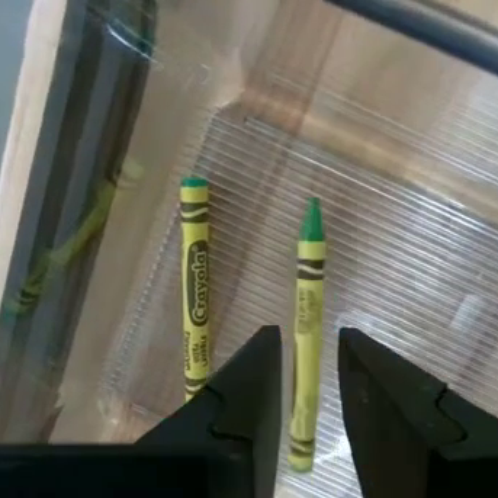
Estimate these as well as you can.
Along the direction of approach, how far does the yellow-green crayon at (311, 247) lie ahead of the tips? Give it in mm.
Something like 44 millimeters.
